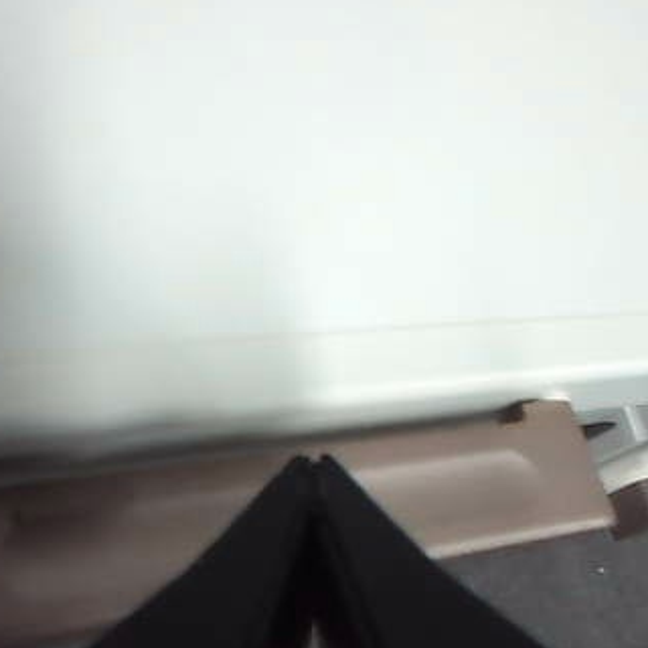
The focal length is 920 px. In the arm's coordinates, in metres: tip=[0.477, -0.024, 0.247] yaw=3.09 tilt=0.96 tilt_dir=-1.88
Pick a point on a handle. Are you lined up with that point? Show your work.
Handle: pixel (118, 541)
Spot straight below the gripper: (260, 572)
Error right in the picture ≈ -0.020 m
Error up in the picture ≈ 0.005 m
Picture right, in the arm's axes = (cos(yaw), sin(yaw)) = (cos(3.09), sin(3.09)) = (-0.999, 0.052)
Picture up, in the arm's axes = (-sin(yaw), cos(yaw)) = (-0.052, -0.999)
Move = error right * picture right + error up * picture up = -0.020 * (-0.999, 0.052) + 0.005 * (-0.052, -0.999) = (0.020, -0.006) m
New position = tip + move = (0.477, -0.024) + (0.020, -0.006) = (0.497, -0.030) m
Length of the move = sqrt(0.020^2 + (-0.006)^2) = 0.021 m
Lined up (within 0.02 m)? 0.021 >= 0.02, so no
